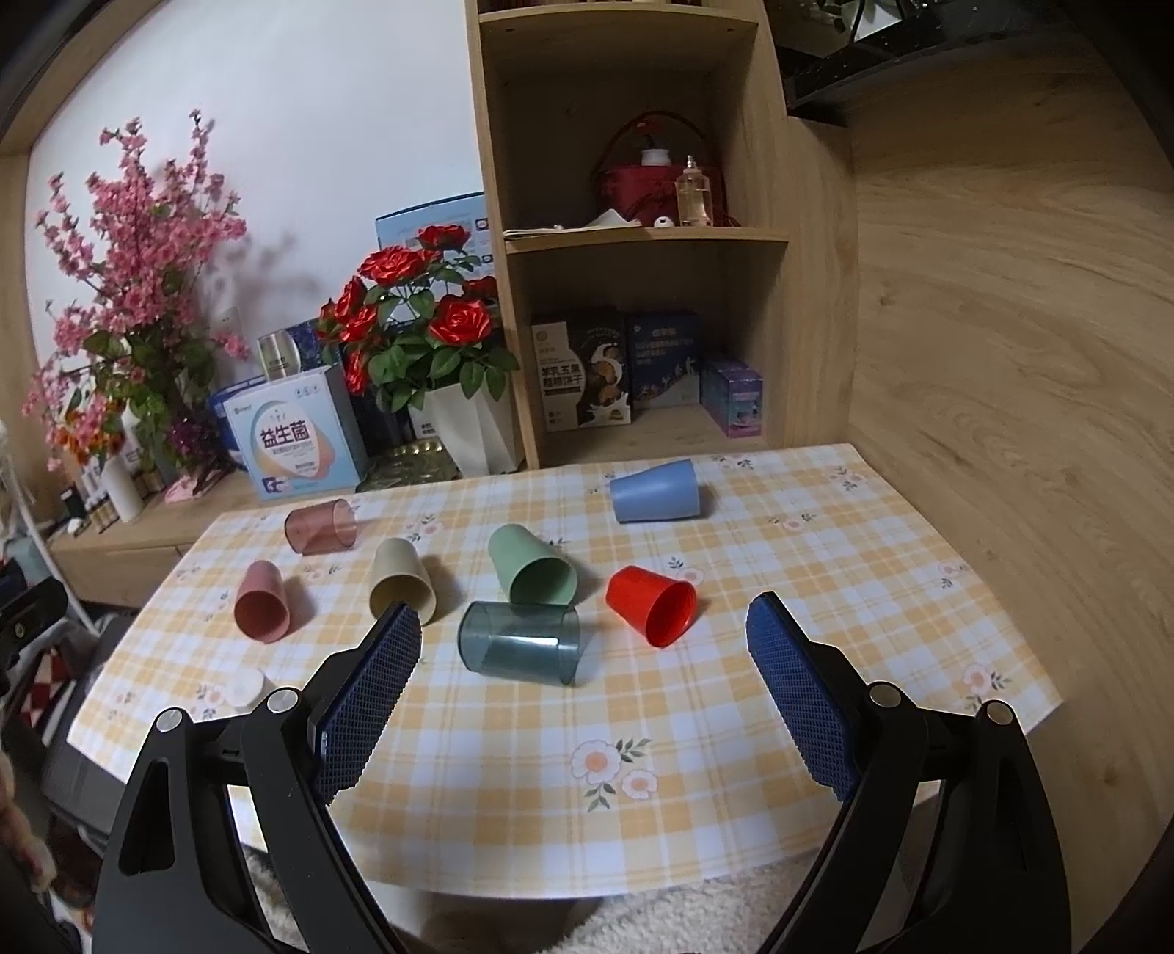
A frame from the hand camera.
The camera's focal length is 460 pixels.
> Sweeping across the image from its right edge, which of the pink cup seen at x=263, y=602 or the blue cup seen at x=655, y=490 would the gripper draw level with first?
The blue cup.
> In a horizontally flipped copy of this photo, which side would the translucent brown cup seen at x=321, y=525 be on compared with the red cup seen at x=651, y=604, right or left?
Right.
> If the translucent brown cup seen at x=321, y=525 is nudged a bit to the left in the camera view, does the horizontal gap between it and the red cup seen at x=651, y=604 shrink?
No.
> In standard image coordinates, is the x value of the pink cup seen at x=263, y=602 greater than half the image width?
No.
